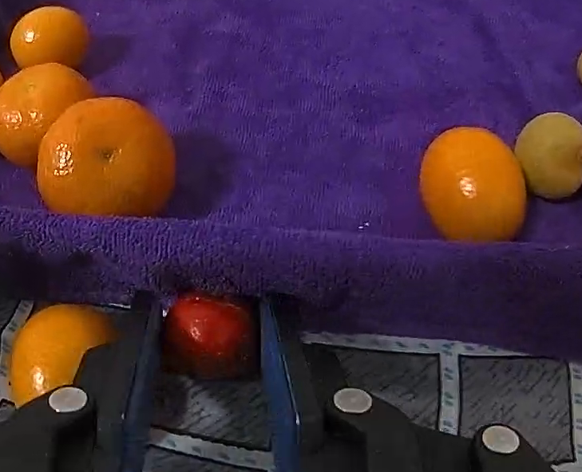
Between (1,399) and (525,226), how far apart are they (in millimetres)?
169

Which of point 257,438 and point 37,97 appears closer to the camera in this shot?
point 257,438

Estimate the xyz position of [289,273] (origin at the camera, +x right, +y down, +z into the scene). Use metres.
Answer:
(0.000, 0.009, 0.116)

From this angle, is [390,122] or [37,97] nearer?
[37,97]

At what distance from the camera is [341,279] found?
0.382 feet

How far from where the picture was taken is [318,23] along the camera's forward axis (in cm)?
20.9

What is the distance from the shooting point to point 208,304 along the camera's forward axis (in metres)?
0.116

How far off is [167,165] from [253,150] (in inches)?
1.50

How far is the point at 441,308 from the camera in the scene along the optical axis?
0.122m

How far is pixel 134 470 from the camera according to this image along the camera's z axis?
0.072 meters

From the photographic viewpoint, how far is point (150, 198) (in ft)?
0.444

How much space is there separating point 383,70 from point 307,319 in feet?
0.371

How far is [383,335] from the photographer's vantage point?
13.4 centimetres

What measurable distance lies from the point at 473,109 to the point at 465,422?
115 millimetres

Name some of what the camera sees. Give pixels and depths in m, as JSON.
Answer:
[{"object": "purple towel", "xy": [321, 24], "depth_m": 0.209}, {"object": "small red tomato", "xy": [209, 335], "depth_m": 0.113}]

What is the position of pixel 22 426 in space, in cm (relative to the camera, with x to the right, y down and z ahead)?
(-4.1, 3.2, 6.6)

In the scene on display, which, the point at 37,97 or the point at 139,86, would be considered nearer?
the point at 37,97

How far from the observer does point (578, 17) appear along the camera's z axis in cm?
19.9
